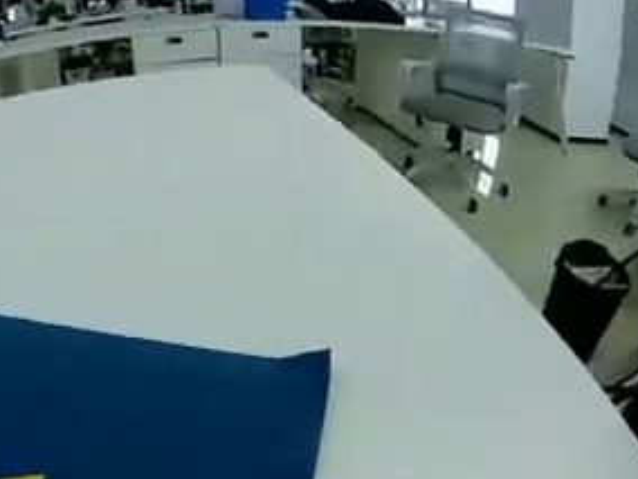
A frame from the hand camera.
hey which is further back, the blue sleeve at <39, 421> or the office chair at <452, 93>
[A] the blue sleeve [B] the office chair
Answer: B
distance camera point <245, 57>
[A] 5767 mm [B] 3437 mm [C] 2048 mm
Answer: C
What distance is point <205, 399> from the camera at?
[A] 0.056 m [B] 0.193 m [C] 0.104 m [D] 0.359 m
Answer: B
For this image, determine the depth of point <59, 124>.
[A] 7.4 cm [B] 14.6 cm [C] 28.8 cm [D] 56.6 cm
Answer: D
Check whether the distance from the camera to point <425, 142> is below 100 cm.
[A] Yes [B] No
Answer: B
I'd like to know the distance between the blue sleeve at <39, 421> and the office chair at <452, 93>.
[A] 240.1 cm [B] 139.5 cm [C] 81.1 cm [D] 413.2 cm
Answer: A
